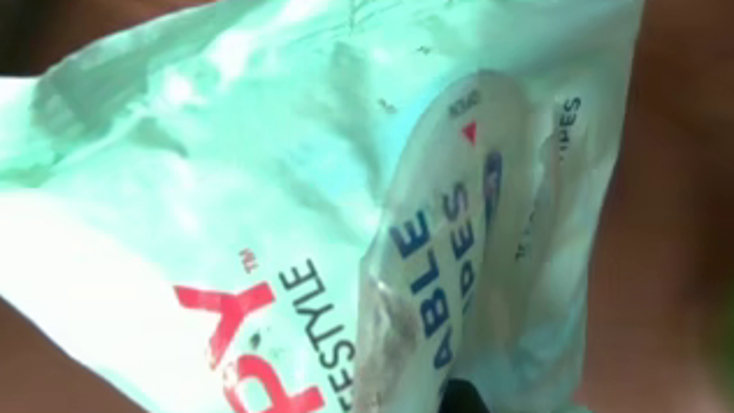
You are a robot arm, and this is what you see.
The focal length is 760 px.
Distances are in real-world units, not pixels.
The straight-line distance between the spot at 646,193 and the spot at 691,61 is 56 mm.
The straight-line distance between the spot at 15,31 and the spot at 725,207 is 303 mm.
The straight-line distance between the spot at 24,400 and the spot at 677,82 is 294 mm.
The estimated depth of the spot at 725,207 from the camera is 272 mm.
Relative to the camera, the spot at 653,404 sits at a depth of 262 mm.
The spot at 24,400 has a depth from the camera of 320 mm.
